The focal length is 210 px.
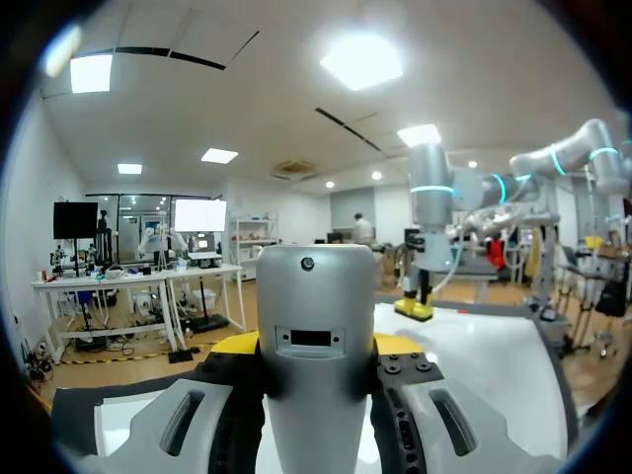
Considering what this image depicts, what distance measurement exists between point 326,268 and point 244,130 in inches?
128.78

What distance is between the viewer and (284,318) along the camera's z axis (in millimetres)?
72

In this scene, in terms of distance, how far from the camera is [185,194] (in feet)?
15.516

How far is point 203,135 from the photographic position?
8.352ft

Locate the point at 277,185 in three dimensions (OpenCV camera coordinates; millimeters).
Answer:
(-1175, -1624, 5508)

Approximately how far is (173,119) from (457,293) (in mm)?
4956

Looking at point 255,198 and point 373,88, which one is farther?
point 255,198

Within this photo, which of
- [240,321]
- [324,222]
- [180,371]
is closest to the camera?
[180,371]

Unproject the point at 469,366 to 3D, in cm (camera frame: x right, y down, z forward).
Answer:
(29.4, 24.3, 28.2)

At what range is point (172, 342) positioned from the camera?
1.405 metres

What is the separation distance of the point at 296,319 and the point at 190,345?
2.242 m

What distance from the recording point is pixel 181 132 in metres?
2.290

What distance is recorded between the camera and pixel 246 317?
2.510m

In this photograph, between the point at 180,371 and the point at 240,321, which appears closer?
the point at 180,371

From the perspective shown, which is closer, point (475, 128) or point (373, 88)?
point (373, 88)

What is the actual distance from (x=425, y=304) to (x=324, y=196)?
20.395ft

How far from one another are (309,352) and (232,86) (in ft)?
8.227

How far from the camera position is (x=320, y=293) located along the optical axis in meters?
0.071

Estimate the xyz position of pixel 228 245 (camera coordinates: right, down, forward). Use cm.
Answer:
(-222.8, 2.7, 472.3)

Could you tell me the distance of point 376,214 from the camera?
5.546 meters

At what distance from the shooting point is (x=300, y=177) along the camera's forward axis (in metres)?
5.007

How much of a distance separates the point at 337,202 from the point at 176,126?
4.809 m

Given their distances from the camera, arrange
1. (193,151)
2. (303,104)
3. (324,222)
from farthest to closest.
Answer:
1. (324,222)
2. (193,151)
3. (303,104)
